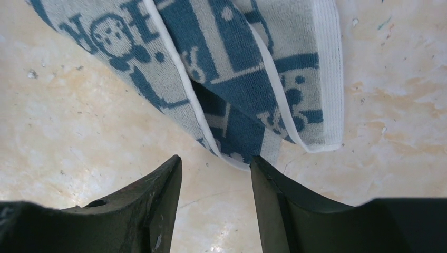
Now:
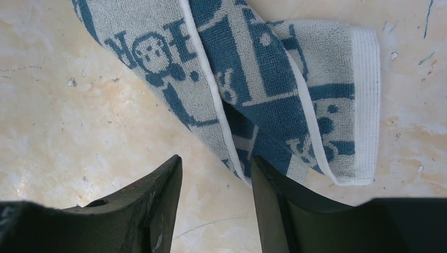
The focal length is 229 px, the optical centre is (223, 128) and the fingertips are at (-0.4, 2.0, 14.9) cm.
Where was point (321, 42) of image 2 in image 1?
[283, 13]
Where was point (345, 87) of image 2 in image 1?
[310, 57]
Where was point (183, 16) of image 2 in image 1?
out of view
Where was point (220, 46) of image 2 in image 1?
[182, 24]
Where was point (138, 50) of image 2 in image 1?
[97, 34]
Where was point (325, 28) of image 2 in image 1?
out of view
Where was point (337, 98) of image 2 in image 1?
[303, 68]
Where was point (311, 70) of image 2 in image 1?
[276, 42]
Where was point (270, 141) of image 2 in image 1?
[242, 117]
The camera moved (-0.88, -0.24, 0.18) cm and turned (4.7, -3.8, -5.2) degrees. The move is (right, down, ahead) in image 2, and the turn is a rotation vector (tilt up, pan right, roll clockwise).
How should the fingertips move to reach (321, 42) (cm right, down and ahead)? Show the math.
Match in image 1: (283, 13)
Lens distortion: small
With the camera's turn undone = (283, 13) rotated by (-4.7, 3.8, 5.2) degrees = (306, 40)
Parallax in x = 306 - 321 = -15 px
Pixels from centre = 306 - 223 = 83 px
Depth = (focal length · move right - pixels from centre · move ahead) / parallax = (229 · (-0.88) - 83 · 0.18) / (-15) = (-201.52 - 14.94) / (-15) = -216.46 / (-15) = 14.4 cm
Right of the camera = (x - centre x) · depth / focal length = (321 - 223) · 14.4 / 229 = 6.2 cm
Down from the camera = (y - centre y) · depth / focal length = (42 - 128) · 14.4 / 229 = -5.4 cm
From the fingertips = (right, down, depth) - fingertips = (6.2, -5.4, 14.4) - (-0.4, 2.0, 14.9) = (6.6, -7.4, -0.5) cm
Between the fingers? no
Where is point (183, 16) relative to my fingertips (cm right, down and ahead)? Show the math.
Match in image 1: out of view, so can't triangulate
Depth ≈ 14.2 cm
Right of the camera = (x - centre x) · depth / focal length = (183 - 223) · 14.2 / 229 = -2.5 cm
Down from the camera = (y - centre y) · depth / focal length = (16 - 128) · 14.2 / 229 = -6.9 cm
From the fingertips = (right, down, depth) - fingertips = (-2.5, -6.9, 14.2) - (-0.4, 2.0, 14.9) = (-2.1, -8.9, -0.7) cm
Between the fingers? no
